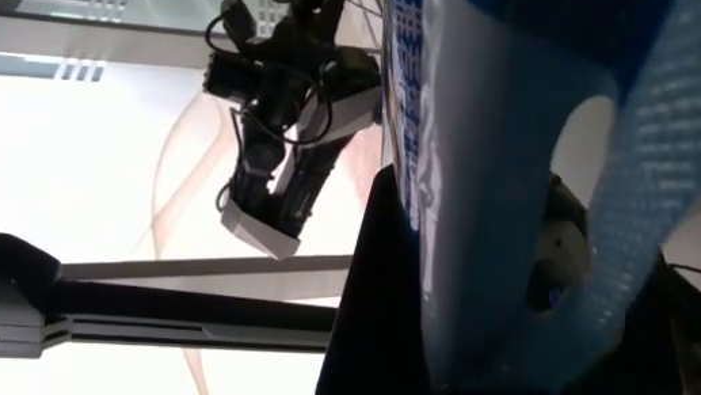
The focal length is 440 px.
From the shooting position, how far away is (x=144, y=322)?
0.361 m

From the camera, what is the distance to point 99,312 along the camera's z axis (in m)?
0.349

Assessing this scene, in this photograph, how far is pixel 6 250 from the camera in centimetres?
31.8

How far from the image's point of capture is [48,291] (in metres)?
0.330

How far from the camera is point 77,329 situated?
347 millimetres

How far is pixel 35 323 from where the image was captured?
0.326m

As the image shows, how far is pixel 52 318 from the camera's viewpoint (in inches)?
13.12

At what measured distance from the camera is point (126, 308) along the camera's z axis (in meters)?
0.358
